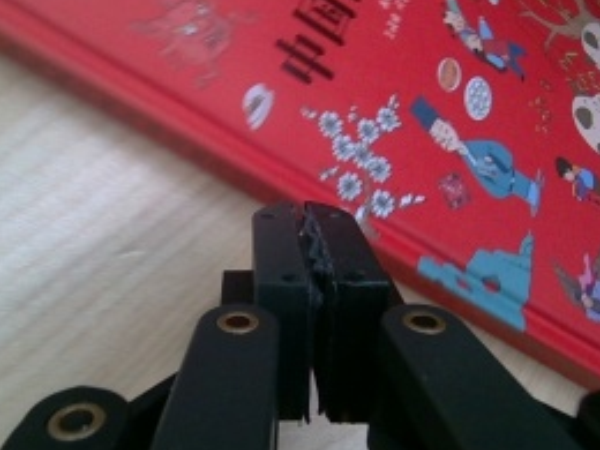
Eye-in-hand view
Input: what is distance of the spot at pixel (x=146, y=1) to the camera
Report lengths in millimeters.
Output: Its depth is about 124mm.
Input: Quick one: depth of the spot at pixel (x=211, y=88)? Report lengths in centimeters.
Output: Roughly 12.5cm from the viewpoint.
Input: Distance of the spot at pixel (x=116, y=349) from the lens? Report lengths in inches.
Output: Its depth is about 4.1in.
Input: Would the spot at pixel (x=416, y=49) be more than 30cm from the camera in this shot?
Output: No
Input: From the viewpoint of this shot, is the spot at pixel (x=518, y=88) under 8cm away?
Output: No
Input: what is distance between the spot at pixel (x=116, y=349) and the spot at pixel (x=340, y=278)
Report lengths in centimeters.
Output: Close to 5.6cm.
